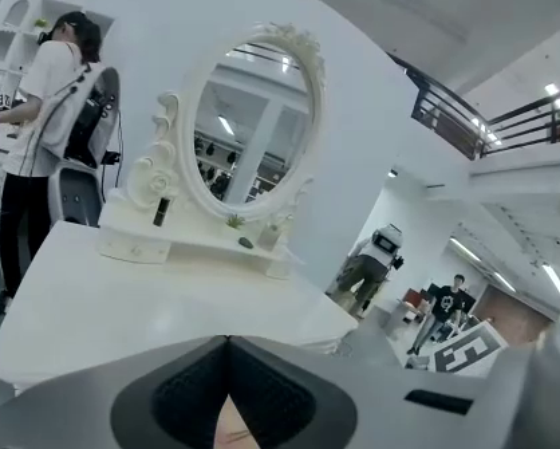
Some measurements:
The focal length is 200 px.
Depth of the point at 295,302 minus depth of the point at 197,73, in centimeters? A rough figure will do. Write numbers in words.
Twenty-three centimetres.
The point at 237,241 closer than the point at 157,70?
Yes.
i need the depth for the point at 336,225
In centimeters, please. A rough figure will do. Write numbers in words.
One hundred eight centimetres.
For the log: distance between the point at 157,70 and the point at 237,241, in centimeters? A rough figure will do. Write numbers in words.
One hundred thirty-two centimetres.
